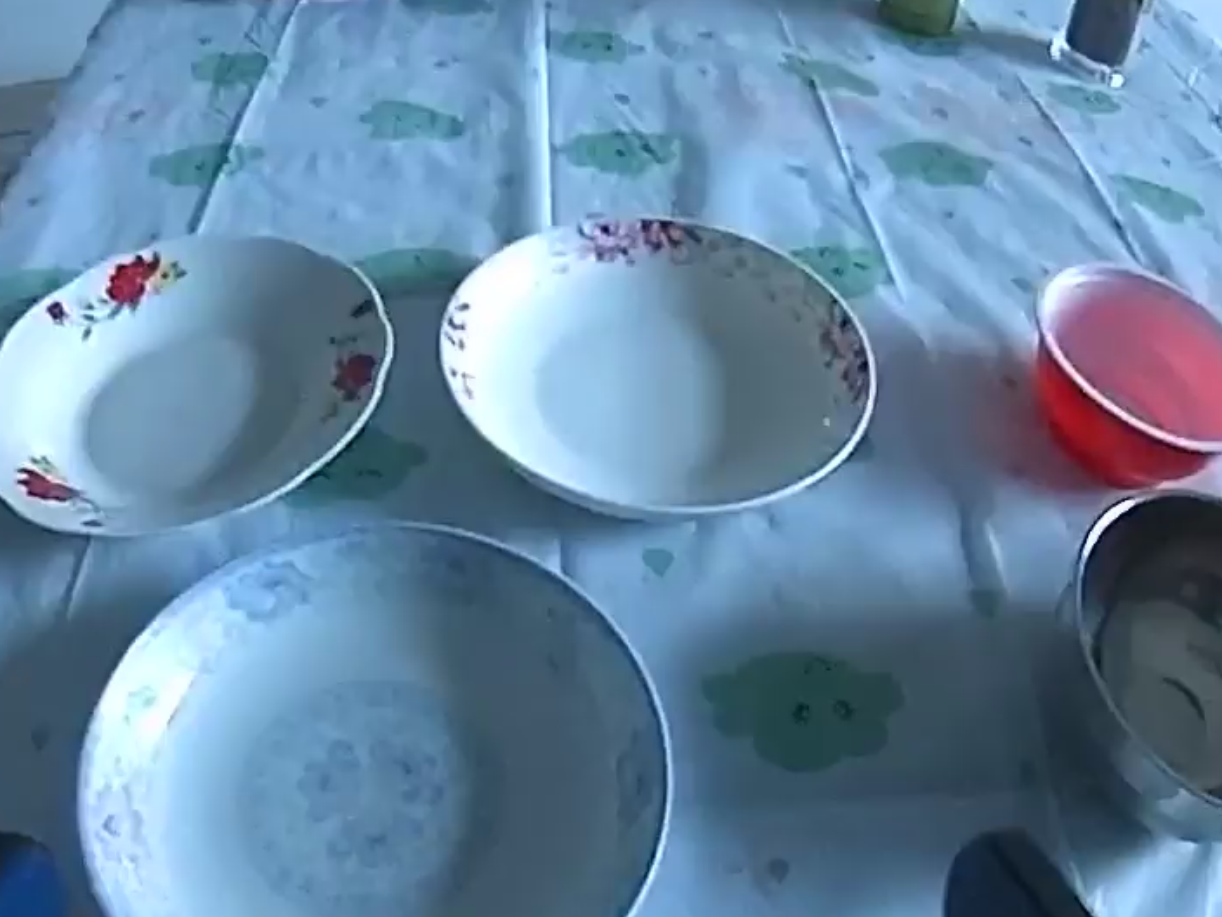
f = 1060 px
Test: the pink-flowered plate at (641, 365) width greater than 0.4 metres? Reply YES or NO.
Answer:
NO
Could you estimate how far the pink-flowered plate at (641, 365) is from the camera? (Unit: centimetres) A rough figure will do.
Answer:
About 44 centimetres
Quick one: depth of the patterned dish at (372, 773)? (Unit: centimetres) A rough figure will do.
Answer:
About 32 centimetres
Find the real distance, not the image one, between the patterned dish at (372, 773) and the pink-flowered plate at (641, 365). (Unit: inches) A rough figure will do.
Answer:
About 8 inches
